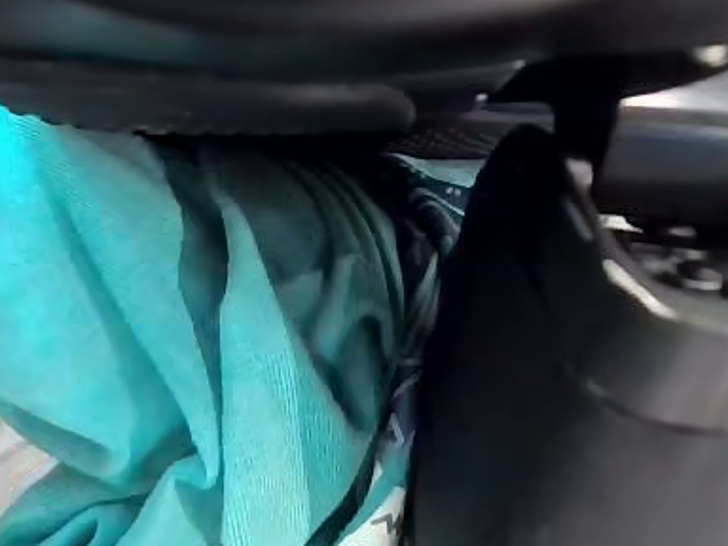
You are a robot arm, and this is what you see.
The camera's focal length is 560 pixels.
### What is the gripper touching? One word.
Fabric

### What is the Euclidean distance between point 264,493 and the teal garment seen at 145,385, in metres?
0.023

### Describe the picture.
A close-up shows folds of teal fabric beside and beneath dark, blurry gripper parts, with some patterned cloth visible behind.

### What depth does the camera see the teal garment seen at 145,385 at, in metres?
0.081

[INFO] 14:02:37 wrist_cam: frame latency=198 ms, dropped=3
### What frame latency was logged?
198 ms

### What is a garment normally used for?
Wearing on the body

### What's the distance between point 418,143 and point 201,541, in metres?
0.067

